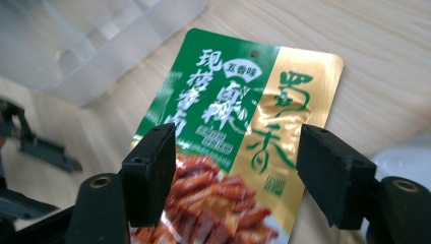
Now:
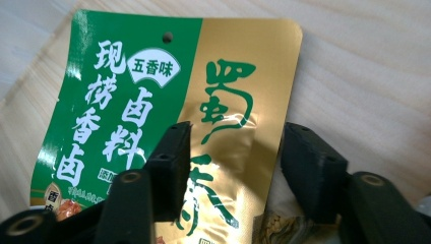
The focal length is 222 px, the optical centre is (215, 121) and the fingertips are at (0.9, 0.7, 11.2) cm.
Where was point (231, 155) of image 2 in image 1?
[293, 127]
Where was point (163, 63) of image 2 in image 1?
[249, 68]
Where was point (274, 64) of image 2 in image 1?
[324, 76]
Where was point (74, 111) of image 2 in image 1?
[178, 89]
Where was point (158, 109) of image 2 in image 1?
[244, 95]
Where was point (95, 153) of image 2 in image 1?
[195, 116]
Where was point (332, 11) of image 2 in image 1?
[360, 53]
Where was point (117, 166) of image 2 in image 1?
[212, 127]
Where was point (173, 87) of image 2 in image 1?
[255, 83]
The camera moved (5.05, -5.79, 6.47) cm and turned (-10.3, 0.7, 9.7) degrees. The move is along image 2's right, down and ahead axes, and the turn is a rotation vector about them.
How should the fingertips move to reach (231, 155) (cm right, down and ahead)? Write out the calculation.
Match in image 1: (293, 127)
Lens distortion: small
With the camera's turn undone = (293, 127) rotated by (10.3, -0.7, -9.7) degrees = (288, 74)
Shift in y = 74 - 155 = -81 px
Pixels from centre = 74 - 121 = -47 px
Depth = (focal length * move down - pixels from centre * move ahead) / shift = (222 * (-5.79) - (-47) * 6.47) / (-81) = (-1285.38 - (-304.09)) / (-81) = -981.29 / (-81) = 12.1 cm
Right of the camera = (x - centre x) * depth / focal length = (231 - 215) * 12.1 / 222 = 0.9 cm
Down from the camera = (y - centre y) * depth / focal length = (155 - 121) * 12.1 / 222 = 1.9 cm
From the fingertips = (right, down, depth) - fingertips = (0.9, 1.9, 12.1) - (0.9, 0.7, 11.2) = (0.0, 1.2, 0.9) cm
Between the fingers? maybe
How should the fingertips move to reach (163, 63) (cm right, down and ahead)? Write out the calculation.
Match in image 1: (249, 68)
Lens distortion: small
With the camera's turn undone = (249, 68) rotated by (10.3, -0.7, -9.7) degrees = (235, 19)
Shift in x = 235 - 163 = 72 px
Pixels from centre = 235 - 215 = 20 px
Depth = (focal length * move right - pixels from centre * move ahead) / shift = (222 * 5.05 - 20 * 6.47) / 72 = (1121.1 - 129.4) / 72 = 991.7 / 72 = 13.8 cm
Right of the camera = (x - centre x) * depth / focal length = (163 - 215) * 13.8 / 222 = -3.2 cm
Down from the camera = (y - centre y) * depth / focal length = (63 - 121) * 13.8 / 222 = -3.6 cm
From the fingertips = (right, down, depth) - fingertips = (-3.2, -3.6, 13.8) - (0.9, 0.7, 11.2) = (-4.1, -4.3, 2.6) cm
Between the fingers? no
